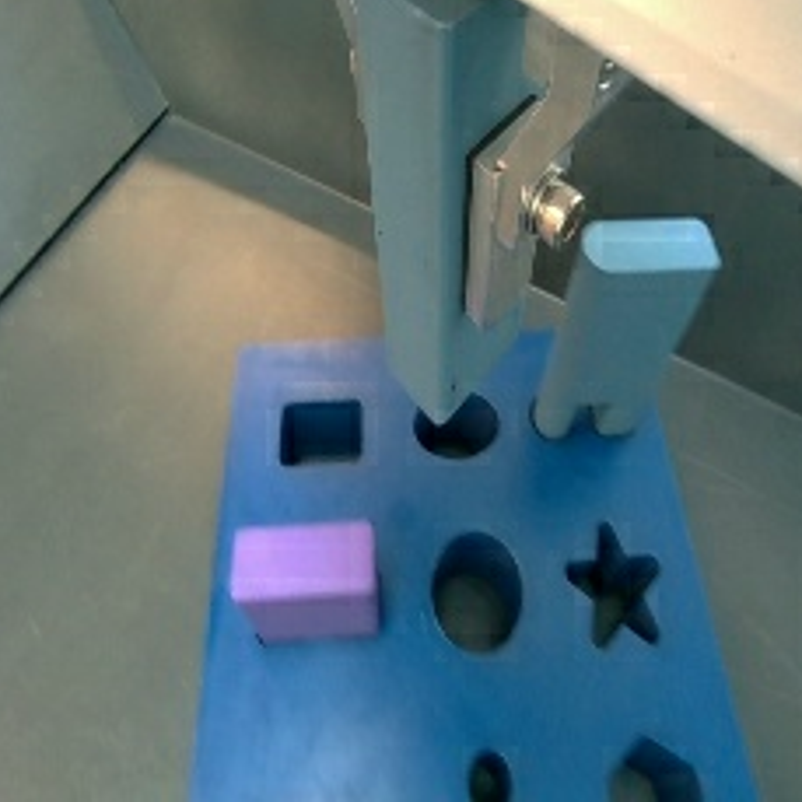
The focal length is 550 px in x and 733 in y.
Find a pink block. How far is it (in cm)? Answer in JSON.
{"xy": [295, 583], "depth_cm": 20.0}
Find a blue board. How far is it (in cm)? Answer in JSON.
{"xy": [579, 537], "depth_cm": 26.3}
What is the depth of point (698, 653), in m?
0.24
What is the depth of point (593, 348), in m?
0.24
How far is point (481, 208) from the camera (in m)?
0.12
